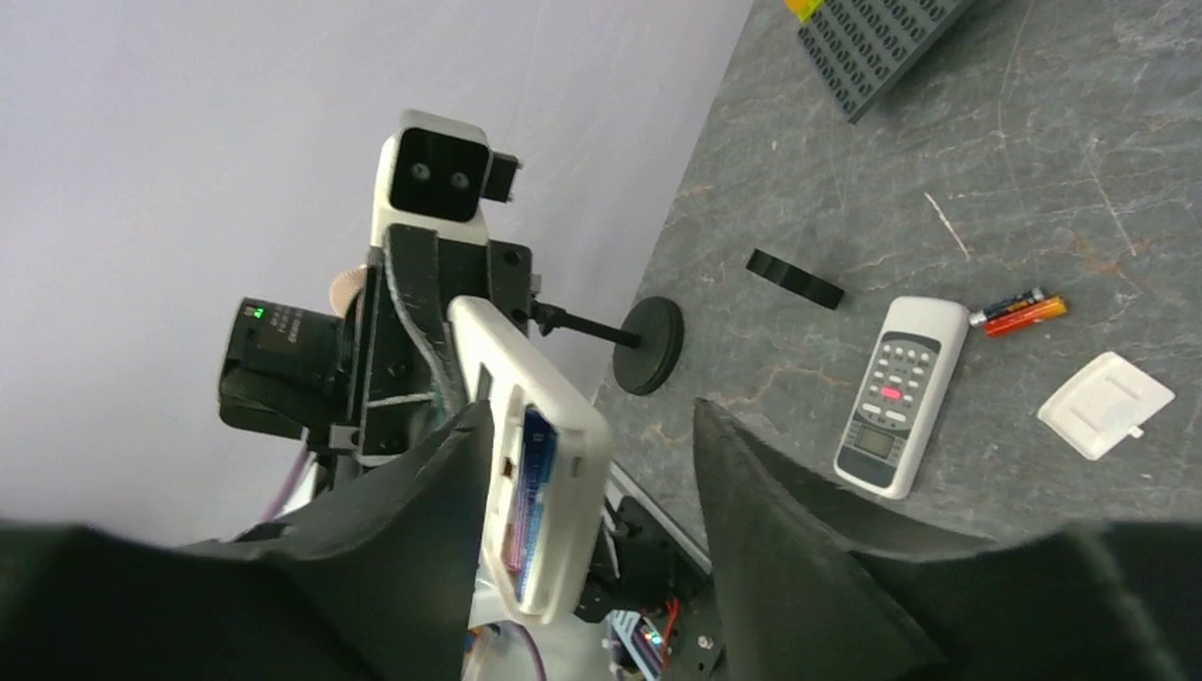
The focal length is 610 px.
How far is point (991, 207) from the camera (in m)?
0.40
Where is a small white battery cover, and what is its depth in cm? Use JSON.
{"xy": [1094, 412], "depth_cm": 31.6}
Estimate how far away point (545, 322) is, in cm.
61.3
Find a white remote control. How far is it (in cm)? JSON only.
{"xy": [924, 329], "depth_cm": 39.9}
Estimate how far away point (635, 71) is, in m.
0.74
